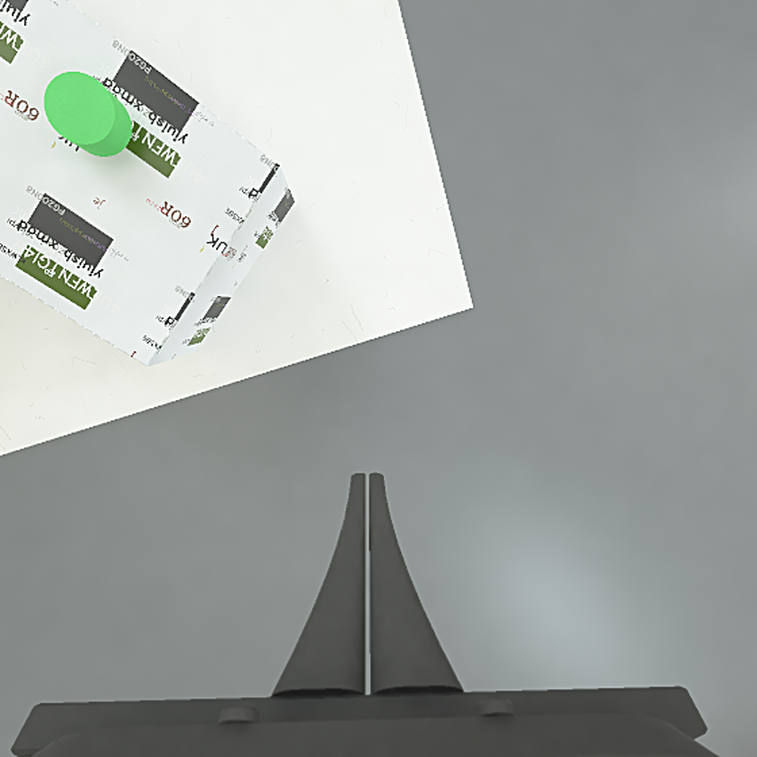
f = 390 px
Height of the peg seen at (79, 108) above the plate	10 mm
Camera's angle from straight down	12 degrees
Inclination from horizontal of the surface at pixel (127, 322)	0 degrees
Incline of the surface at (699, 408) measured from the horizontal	0 degrees
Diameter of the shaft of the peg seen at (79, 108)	19 mm
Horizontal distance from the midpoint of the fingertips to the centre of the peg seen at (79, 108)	128 mm
